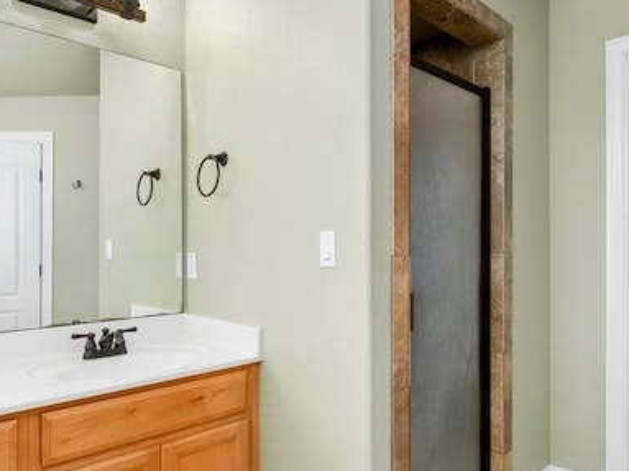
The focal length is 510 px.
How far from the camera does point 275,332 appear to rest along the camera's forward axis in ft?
6.41

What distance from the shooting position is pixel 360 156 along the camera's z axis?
1.63m

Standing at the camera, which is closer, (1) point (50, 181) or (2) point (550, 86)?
(1) point (50, 181)

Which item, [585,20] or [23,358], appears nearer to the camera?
[23,358]

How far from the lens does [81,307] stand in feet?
7.08

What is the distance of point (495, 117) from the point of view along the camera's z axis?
2.28 meters

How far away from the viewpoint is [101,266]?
2233 mm

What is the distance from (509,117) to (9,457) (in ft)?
7.33

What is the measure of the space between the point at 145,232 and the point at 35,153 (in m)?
0.52

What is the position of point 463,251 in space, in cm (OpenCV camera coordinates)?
(66, 7, 219)

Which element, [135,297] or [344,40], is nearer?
[344,40]

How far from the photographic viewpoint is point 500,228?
7.37ft

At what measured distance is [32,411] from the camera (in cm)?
150

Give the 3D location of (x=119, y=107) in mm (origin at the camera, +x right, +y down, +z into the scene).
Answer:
(-832, -549, 2313)

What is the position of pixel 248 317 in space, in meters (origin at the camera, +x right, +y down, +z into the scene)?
(-0.26, 0.33, 2.07)

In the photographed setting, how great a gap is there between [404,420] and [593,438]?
4.27ft

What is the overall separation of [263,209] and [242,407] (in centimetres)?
77

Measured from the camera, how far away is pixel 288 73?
1.91 metres

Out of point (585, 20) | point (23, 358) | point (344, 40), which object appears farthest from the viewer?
point (585, 20)

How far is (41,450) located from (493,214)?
1907 mm

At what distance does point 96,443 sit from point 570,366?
214cm

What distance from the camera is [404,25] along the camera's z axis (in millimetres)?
1732

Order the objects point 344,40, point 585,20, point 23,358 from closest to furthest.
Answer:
point 344,40
point 23,358
point 585,20
